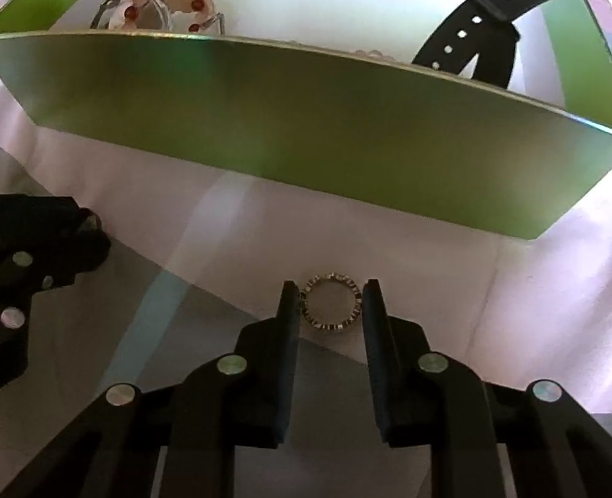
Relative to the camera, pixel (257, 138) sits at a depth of 0.127m.
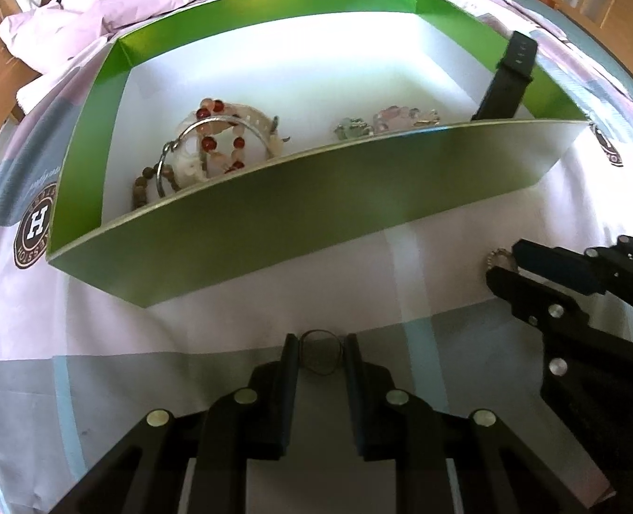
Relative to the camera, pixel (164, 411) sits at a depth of 0.068m.
